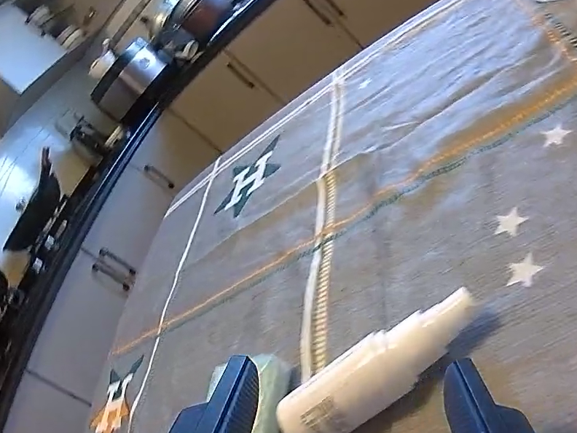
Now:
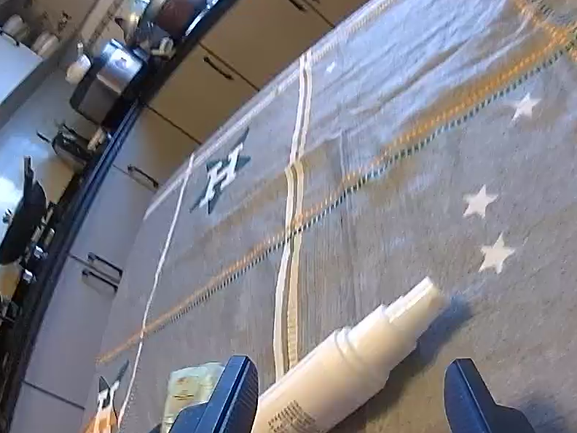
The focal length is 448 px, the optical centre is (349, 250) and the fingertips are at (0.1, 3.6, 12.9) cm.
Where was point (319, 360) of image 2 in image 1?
[355, 360]
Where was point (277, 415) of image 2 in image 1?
[310, 410]
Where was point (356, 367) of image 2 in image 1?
[392, 368]
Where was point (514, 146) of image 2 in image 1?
[545, 172]
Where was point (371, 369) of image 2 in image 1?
[406, 370]
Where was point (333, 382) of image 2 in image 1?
[368, 380]
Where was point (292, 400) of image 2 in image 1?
[326, 396]
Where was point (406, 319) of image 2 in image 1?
[438, 325]
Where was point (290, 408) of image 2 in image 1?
[323, 404]
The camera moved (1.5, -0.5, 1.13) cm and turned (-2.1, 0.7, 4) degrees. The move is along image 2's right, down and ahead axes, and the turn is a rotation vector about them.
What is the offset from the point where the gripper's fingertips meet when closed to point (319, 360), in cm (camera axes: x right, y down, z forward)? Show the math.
Match in image 1: (355, 360)
Lens distortion: small
Without the rotation = (355, 360) rotated by (2.1, -0.7, -4) degrees = (357, 342)
Disparity in x = 357 - 319 = 38 px
Pixels from centre = 357 - 349 = 8 px
Depth = (focal length × move right - pixels from centre × move ahead) / disparity = (448 × 1.5 - 8 × 1.13) / 38 = (672 - 9.04) / 38 = 662.96 / 38 = 17.4 cm
Right of the camera = (x - centre x) × depth / focal length = (319 - 349) × 17.4 / 448 = -1.2 cm
Down from the camera = (y - centre y) × depth / focal length = (360 - 250) × 17.4 / 448 = 4.3 cm
Offset = (right, down, depth) - fingertips = (-1.2, 4.3, 17.4) - (0.1, 3.6, 12.9) = (-1.3, 0.7, 4.5) cm
Between the fingers? no
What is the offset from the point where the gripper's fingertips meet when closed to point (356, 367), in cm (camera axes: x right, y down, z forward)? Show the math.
Match in image 1: (392, 368)
Lens distortion: small
Without the rotation = (392, 368) rotated by (2.1, -0.7, -4) degrees = (394, 347)
Disparity in x = 394 - 356 = 38 px
Pixels from centre = 394 - 349 = 45 px
Depth = (focal length × move right - pixels from centre × move ahead) / disparity = (448 × 1.5 - 45 × 1.13) / 38 = (672 - 50.85) / 38 = 621.15 / 38 = 16.3 cm
Right of the camera ≈ 0.3 cm
Down from the camera ≈ 4.4 cm
Offset = (right, down, depth) - fingertips = (0.3, 4.4, 16.3) - (0.1, 3.6, 12.9) = (0.2, 0.8, 3.4) cm
Between the fingers? no
